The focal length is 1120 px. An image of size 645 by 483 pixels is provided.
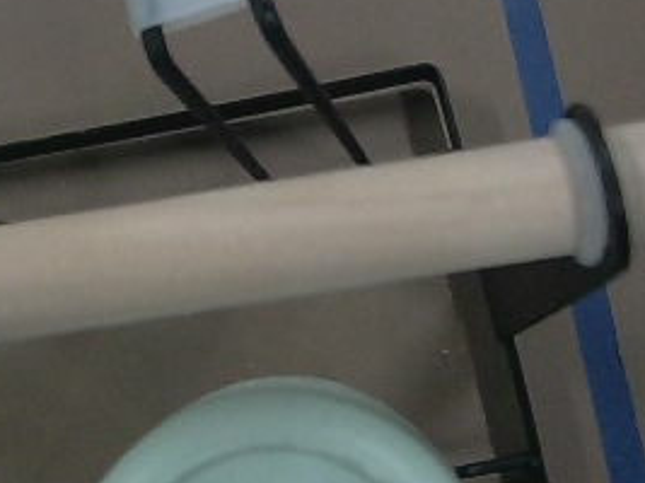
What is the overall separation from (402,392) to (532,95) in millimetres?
90

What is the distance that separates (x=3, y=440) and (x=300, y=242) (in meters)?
0.203

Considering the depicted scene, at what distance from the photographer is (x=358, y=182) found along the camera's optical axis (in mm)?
130

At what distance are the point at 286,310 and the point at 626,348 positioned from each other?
0.090 m

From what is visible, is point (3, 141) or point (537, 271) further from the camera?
point (3, 141)

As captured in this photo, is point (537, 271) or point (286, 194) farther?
point (537, 271)

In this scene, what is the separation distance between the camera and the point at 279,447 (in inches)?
5.78

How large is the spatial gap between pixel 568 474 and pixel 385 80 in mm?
113

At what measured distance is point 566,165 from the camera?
127 millimetres

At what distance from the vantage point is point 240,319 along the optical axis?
30.6cm

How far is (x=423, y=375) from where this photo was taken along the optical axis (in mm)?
300

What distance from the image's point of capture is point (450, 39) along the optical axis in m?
0.318

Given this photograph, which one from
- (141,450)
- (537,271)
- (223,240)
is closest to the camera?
(223,240)

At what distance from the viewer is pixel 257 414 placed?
0.149 metres

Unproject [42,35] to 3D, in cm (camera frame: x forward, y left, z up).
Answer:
(32.5, 8.3, 6.1)

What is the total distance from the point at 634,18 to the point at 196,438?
21.6 cm

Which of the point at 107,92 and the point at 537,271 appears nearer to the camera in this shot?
the point at 537,271

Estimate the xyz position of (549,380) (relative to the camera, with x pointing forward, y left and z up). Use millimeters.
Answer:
(301, -59, -36)

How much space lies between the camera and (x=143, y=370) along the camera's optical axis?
0.999 feet

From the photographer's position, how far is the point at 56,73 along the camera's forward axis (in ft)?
1.057

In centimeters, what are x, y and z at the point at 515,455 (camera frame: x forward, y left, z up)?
(29.1, -4.8, -5.3)

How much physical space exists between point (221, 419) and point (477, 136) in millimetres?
180

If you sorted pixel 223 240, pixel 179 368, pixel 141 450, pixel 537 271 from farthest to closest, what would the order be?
pixel 179 368
pixel 537 271
pixel 141 450
pixel 223 240
